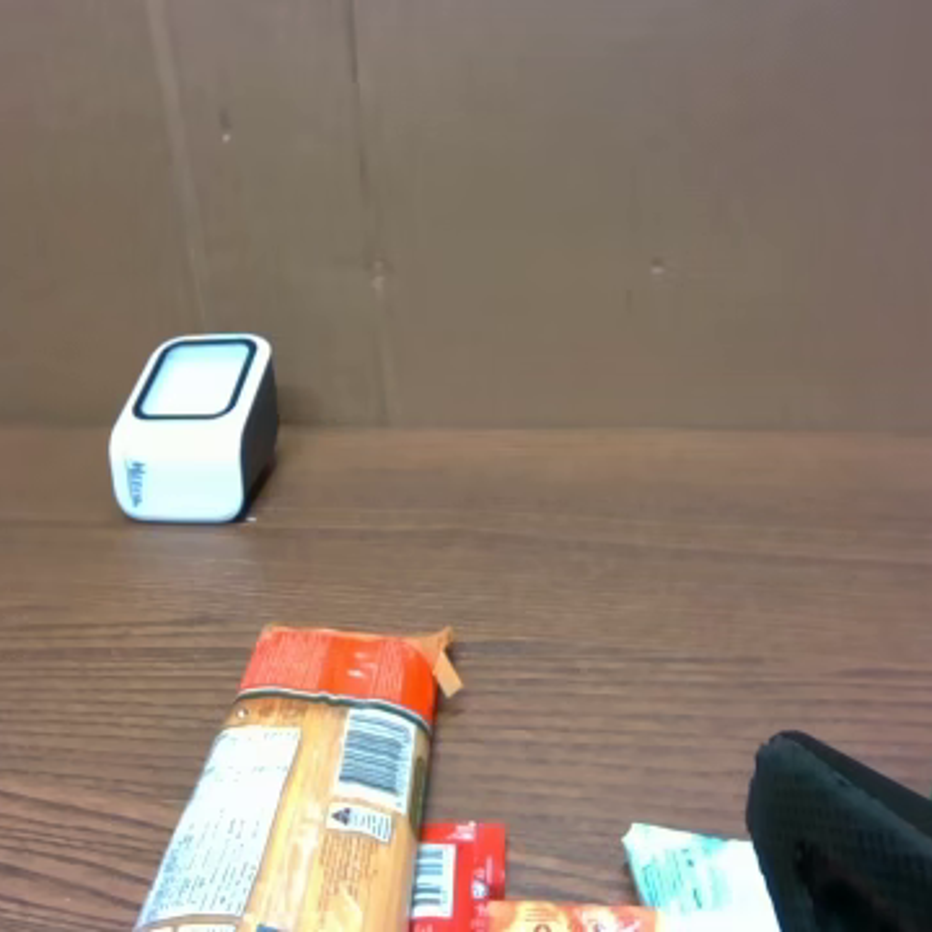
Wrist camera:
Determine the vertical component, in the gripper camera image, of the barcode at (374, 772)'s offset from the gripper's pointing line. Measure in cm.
15.5 cm down.
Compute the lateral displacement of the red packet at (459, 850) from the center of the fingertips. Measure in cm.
3.6 cm right.
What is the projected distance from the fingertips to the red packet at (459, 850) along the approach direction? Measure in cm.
13.8 cm.
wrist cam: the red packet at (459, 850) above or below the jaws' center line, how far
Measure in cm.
17.3 cm down.
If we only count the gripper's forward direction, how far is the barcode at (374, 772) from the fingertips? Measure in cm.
15.6 cm.
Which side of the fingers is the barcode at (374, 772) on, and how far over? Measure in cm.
0.7 cm right.
